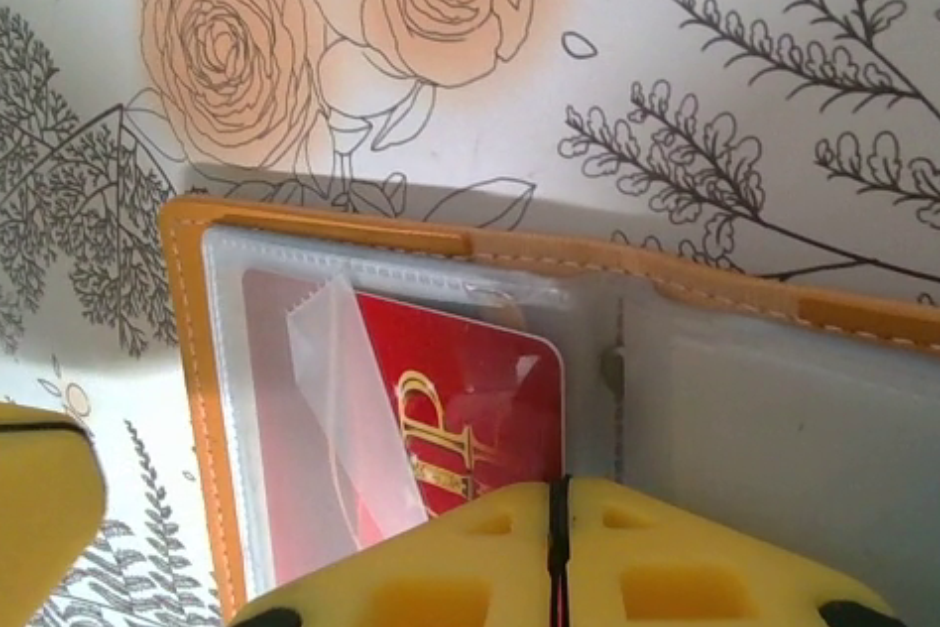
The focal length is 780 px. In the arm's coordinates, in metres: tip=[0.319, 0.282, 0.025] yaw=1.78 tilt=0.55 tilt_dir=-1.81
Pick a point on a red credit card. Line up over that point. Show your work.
Red credit card: pixel (472, 385)
Where the gripper would land: (598, 471)
Offset right in the image ≈ -0.012 m
Offset up in the image ≈ 0.014 m
Image right, in the arm's axes = (cos(yaw), sin(yaw)) = (cos(1.78), sin(1.78)) = (-0.208, 0.978)
Image up, in the arm's axes = (-sin(yaw), cos(yaw)) = (-0.978, -0.208)
Move = offset right · image right + offset up · image up = -0.012 · (-0.208, 0.978) + 0.014 · (-0.978, -0.208) = (-0.011, -0.015) m
Target = tip + move = (0.319, 0.282) + (-0.011, -0.015) = (0.308, 0.267) m
Distance to move = √((-0.011)² + (-0.015)²) = 0.019 m
Lined up to begin with (within 0.02 m)? 0.019 < 0.02, so yes
